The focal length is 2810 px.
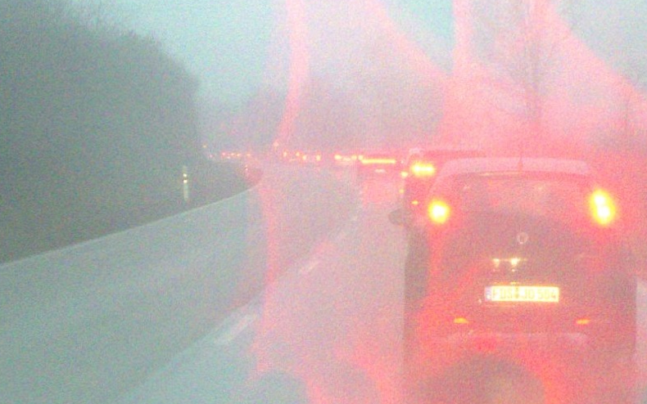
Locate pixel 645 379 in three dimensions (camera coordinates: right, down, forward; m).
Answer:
(2.15, 1.19, 18.68)

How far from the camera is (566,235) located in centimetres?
1886

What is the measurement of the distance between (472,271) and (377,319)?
73 centimetres

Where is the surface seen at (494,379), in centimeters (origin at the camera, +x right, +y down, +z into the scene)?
(115, 119, 1884)

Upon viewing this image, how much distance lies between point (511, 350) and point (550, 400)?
0.43 metres

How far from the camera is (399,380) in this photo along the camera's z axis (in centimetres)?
1893

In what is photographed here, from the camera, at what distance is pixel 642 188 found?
1887 cm

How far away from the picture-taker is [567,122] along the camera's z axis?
18.8 metres

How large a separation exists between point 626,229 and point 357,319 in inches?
77.3

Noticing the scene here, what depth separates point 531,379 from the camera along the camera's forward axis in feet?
61.7

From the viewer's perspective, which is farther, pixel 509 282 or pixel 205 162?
pixel 205 162

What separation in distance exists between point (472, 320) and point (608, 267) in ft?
3.23

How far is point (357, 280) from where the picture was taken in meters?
18.8

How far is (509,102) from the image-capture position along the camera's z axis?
62.3ft

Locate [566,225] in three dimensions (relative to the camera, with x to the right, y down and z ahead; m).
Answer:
(1.64, 0.16, 18.88)

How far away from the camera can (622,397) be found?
1871 cm

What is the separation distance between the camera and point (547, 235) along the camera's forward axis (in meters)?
18.9

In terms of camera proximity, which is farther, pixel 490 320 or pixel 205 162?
pixel 205 162

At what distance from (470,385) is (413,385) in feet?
1.26

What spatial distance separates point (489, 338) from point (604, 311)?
2.62 ft
